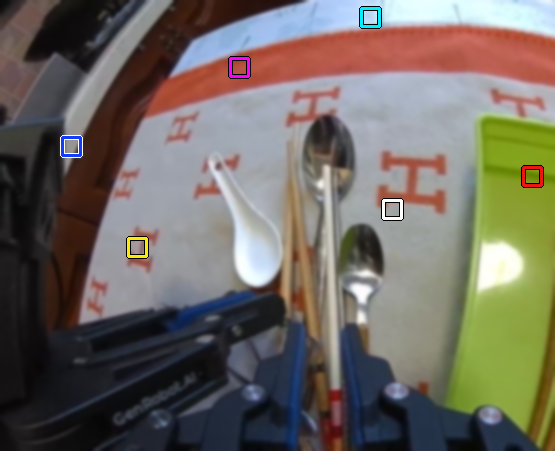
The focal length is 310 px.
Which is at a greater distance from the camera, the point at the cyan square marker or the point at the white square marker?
The point at the cyan square marker.
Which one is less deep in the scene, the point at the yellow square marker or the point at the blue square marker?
The point at the yellow square marker.
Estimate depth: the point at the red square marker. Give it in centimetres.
14.4 centimetres.
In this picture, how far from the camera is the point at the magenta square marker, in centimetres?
33.6 centimetres.
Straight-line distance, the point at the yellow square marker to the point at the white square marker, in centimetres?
25.9 centimetres.
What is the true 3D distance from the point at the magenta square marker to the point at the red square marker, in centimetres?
32.4 centimetres.
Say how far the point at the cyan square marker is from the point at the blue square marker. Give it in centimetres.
44.3 centimetres.
